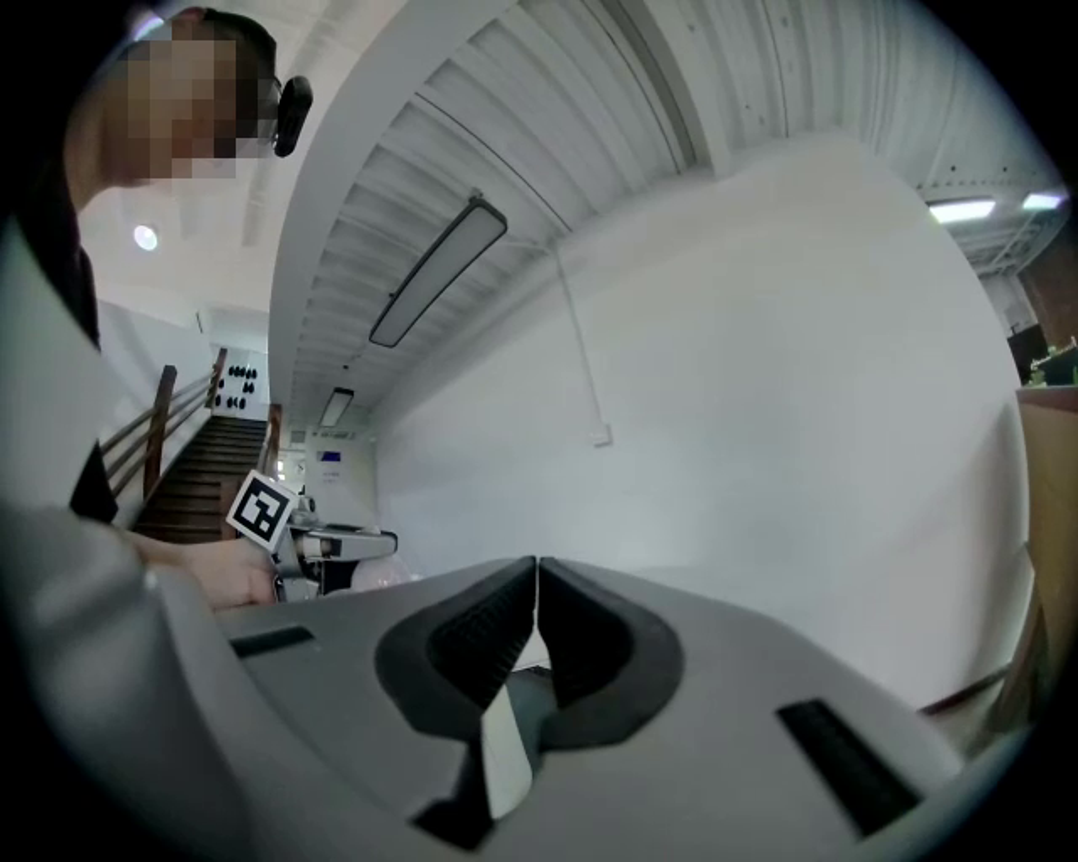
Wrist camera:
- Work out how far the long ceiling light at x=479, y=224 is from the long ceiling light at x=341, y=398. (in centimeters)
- around 213.2 cm
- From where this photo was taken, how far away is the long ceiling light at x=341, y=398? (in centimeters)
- around 209.0 cm
